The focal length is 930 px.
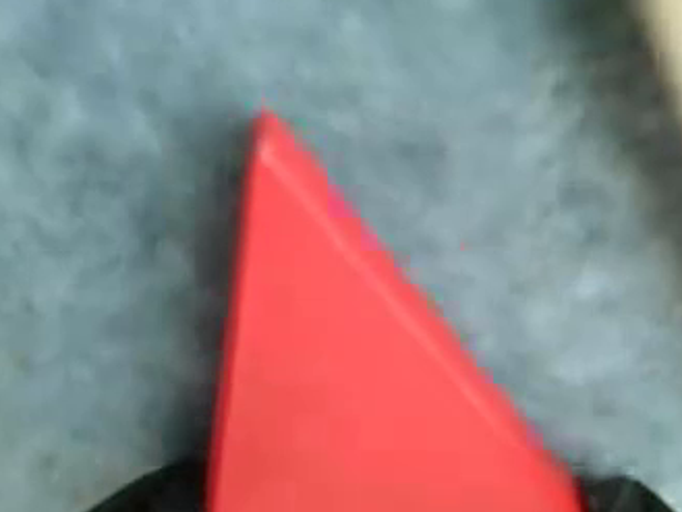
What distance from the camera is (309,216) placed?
0.08 metres

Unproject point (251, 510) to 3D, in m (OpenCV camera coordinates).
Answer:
(-0.010, 0.029, 0.103)

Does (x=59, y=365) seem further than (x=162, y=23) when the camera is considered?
Yes

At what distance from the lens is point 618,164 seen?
9.0cm

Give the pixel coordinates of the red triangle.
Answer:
(355,421)

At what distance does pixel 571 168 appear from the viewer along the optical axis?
0.297 ft

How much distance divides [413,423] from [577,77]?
38mm

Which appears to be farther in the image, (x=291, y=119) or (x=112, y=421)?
(x=112, y=421)

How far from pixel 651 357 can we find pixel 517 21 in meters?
0.04

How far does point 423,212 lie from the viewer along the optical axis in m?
0.09

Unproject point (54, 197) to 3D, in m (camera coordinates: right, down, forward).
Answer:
(-0.028, -0.006, 0.092)

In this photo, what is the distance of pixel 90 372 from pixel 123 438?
1.1 centimetres

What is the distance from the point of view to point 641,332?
0.10m

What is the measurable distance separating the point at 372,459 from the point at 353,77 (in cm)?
4.0

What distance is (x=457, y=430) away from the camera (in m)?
0.10

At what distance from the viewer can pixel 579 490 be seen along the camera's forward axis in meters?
0.11

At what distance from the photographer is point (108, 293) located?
0.10 m
